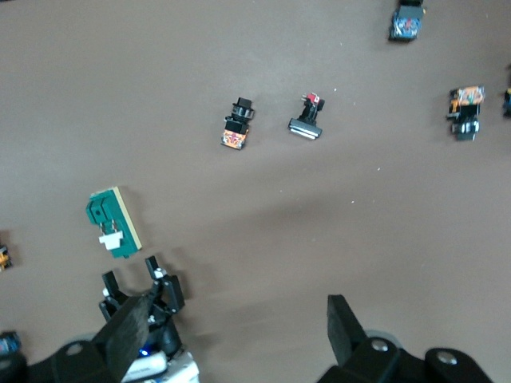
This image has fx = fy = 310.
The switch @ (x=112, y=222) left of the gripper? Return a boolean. true
